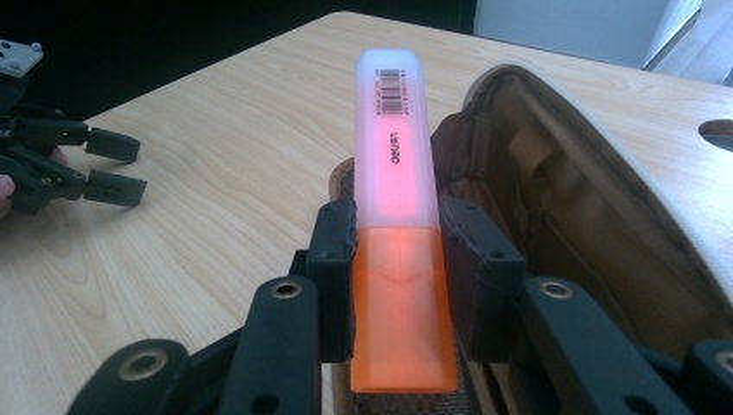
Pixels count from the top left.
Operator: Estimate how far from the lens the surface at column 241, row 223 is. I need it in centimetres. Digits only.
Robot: 28.6
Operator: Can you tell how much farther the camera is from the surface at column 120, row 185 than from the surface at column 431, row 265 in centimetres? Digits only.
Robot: 20.2
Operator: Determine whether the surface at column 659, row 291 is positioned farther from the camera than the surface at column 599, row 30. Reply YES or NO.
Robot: NO
